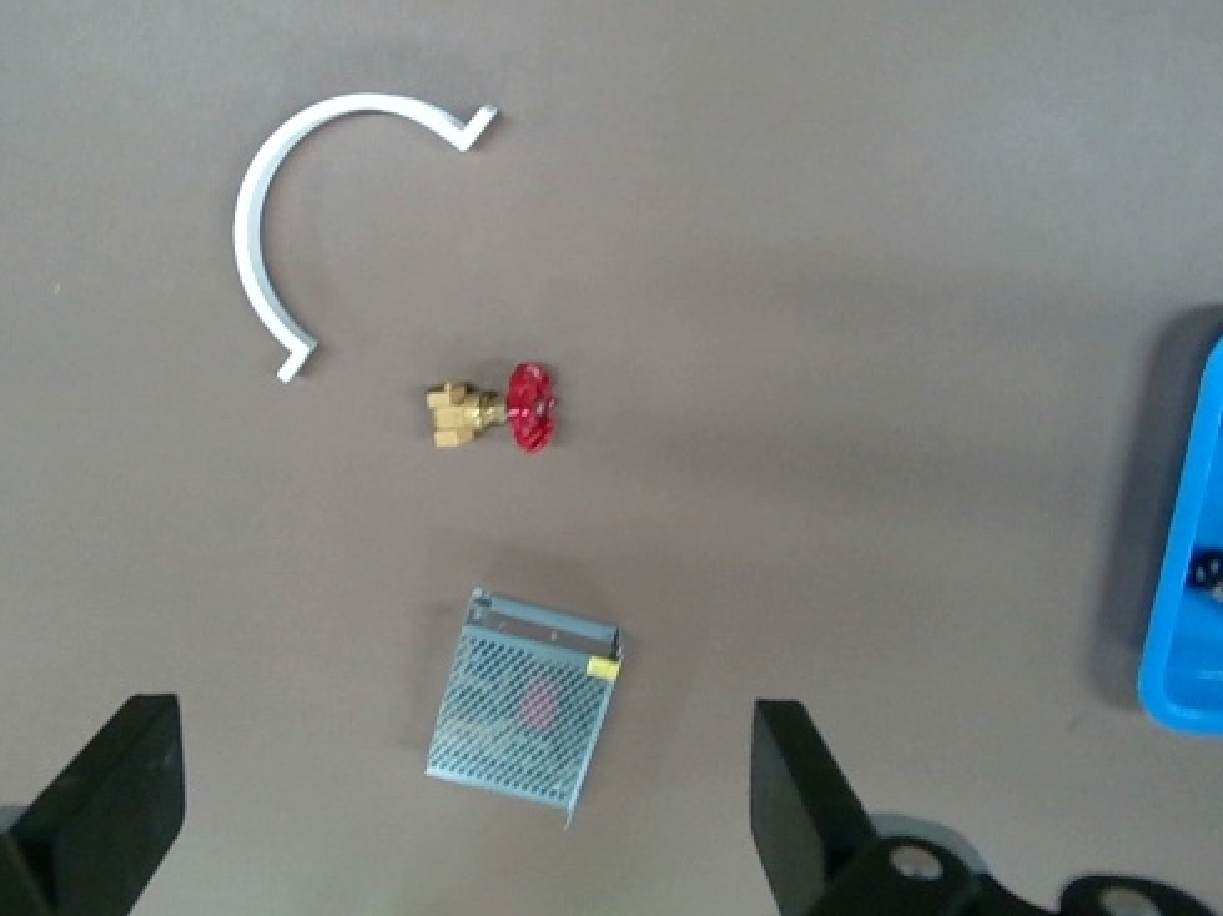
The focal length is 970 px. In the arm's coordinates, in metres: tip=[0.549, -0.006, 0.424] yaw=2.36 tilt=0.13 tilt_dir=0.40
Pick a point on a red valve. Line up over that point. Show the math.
Red valve: at (532, 403)
Going straight down, the gripper lands at: (544, 345)
Offset right in the picture: about -0.006 m
Offset up in the picture: about -0.026 m
Picture right, in the arm's axes = (cos(yaw), sin(yaw)) = (cos(2.36), sin(2.36)) = (-0.710, 0.704)
Picture up, in the arm's axes = (-sin(yaw), cos(yaw)) = (-0.704, -0.710)
Move = offset right * picture right + offset up * picture up = -0.006 * (-0.710, 0.704) + (-0.026) * (-0.704, -0.710) = (0.023, 0.014) m
Target = tip + move = (0.549, -0.006) + (0.023, 0.014) = (0.572, 0.008) m
Distance to move = sqrt(0.023^2 + 0.014^2) = 0.027 m
Lined up to begin with (within 0.02 m)? 0.027 >= 0.02, so no
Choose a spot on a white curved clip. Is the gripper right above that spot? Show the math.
White curved clip: at (355, 103)
Going straight down, the gripper lands at: (544, 345)
Offset right in the picture: about -0.105 m
Offset up in the picture: about 0.143 m
Picture right, in the arm's axes = (cos(yaw), sin(yaw)) = (cos(2.36), sin(2.36)) = (-0.710, 0.704)
Picture up, in the arm's axes = (-sin(yaw), cos(yaw)) = (-0.704, -0.710)
Move = offset right * picture right + offset up * picture up = -0.105 * (-0.710, 0.704) + 0.143 * (-0.704, -0.710) = (-0.026, -0.175) m
Target = tip + move = (0.549, -0.006) + (-0.026, -0.175) = (0.523, -0.181) m
Distance to move = sqrt((-0.026)^2 + (-0.175)^2) = 0.177 m
Lined up (within 0.02 m)? 0.177 >= 0.02, so no
